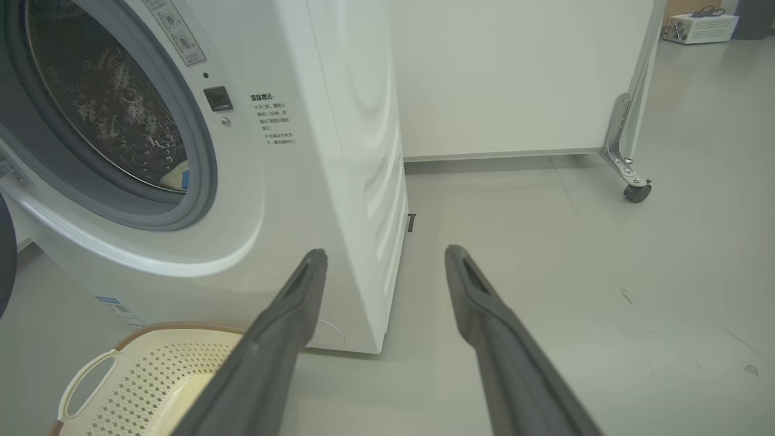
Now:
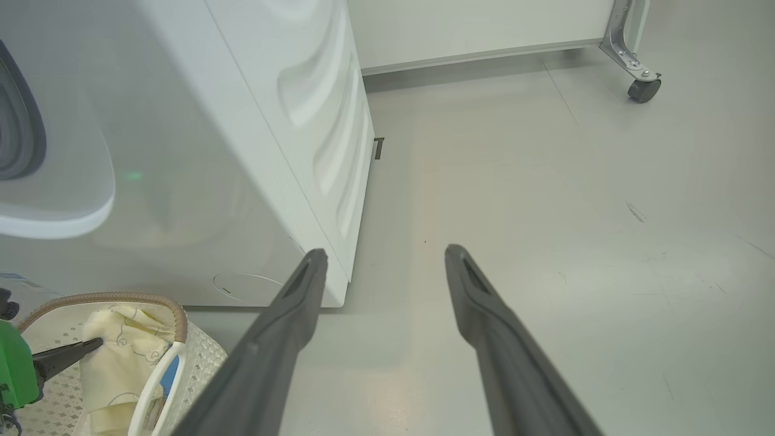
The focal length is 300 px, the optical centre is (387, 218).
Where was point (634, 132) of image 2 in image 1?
[628, 228]
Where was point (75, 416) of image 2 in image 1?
[143, 426]
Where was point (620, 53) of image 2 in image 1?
[616, 161]
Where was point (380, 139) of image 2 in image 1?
[412, 215]
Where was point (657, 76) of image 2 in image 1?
[647, 182]
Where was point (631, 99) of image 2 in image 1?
[626, 199]
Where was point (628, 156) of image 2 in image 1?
[622, 248]
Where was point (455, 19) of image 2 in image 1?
[479, 127]
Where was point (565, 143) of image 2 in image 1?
[569, 233]
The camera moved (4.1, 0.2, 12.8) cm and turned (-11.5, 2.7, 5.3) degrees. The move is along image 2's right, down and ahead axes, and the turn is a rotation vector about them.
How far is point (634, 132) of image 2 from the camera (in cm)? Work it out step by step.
Match in image 1: (628, 228)
Lens distortion: small
With the camera's turn undone = (628, 228) rotated by (11.5, -2.7, -5.3) degrees = (607, 147)
Parallax in x = 607 - 634 = -27 px
Pixels from centre = 607 - 387 = 220 px
Depth = (focal length * move right - pixels from centre * move ahead) / parallax = (300 * 4.1 - 220 * 12.8) / (-27) = (1230 - 2816) / (-27) = -1586 / (-27) = 58.7 cm
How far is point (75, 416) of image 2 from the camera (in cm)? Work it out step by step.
Match in image 1: (143, 426)
Lens distortion: too large to triangulate
Estimated depth: about 39.9 cm
